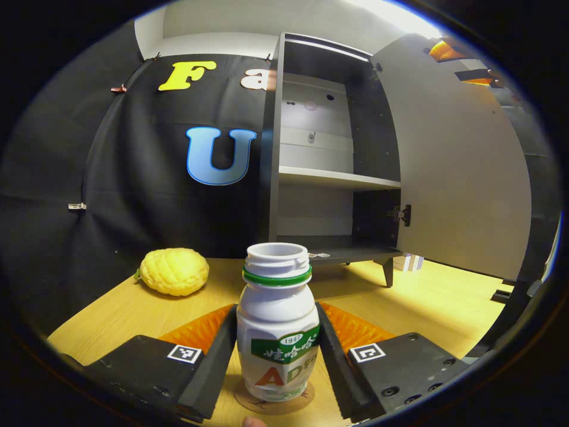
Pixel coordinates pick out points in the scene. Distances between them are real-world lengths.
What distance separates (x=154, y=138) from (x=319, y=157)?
72.0 centimetres

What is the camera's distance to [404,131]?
0.406m

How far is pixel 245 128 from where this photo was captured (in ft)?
2.559

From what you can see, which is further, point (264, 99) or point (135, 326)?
point (264, 99)

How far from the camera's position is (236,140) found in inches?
30.20

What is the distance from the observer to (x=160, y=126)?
643 millimetres

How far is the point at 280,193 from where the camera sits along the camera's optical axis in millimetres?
637

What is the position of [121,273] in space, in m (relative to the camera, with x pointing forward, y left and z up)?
(0.594, 0.749, -0.317)

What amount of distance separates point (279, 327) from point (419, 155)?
503 mm

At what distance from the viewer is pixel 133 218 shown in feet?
2.044

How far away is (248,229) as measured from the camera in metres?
0.794

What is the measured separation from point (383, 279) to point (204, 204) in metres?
0.750

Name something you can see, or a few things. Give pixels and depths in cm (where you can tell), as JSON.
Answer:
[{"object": "round brown coaster", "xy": [276, 404]}, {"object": "grey cabinet", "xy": [312, 178]}, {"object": "table", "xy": [134, 308], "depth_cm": 27.0}, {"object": "yellow bumpy fruit", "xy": [174, 271], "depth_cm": 37.2}, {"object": "small box", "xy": [408, 261], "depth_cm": 58.0}, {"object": "white bottle", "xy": [277, 324], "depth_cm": 8.9}]

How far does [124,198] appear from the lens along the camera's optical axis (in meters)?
0.602

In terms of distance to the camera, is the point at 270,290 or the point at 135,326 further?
the point at 135,326

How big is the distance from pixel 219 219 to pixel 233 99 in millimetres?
679

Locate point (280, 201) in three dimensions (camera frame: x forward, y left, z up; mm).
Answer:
(637, 15, 47)

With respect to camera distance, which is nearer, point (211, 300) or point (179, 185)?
point (211, 300)
